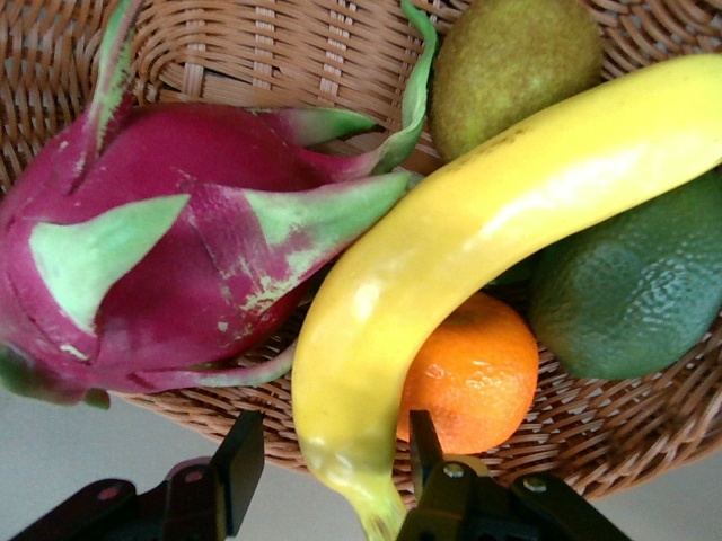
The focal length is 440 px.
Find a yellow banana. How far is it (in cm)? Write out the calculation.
Pixel: (474, 237)
Edges: (308, 467), (657, 64)
Span in pixels = sqrt((657 - 308)^2 + (467 - 64)^2) = 533 px
Physical span: about 16.5 cm
Depth = focal length * physical span / span in pixels = 440 * 16.5 / 533 = 13.6 cm
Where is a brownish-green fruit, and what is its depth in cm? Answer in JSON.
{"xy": [512, 62], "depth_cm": 14.5}
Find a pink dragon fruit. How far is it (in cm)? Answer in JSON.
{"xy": [169, 247], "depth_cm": 12.6}
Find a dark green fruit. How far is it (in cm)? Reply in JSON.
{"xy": [639, 286], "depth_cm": 14.2}
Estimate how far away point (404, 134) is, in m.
0.162
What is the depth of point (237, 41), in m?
0.197
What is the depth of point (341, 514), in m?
0.281
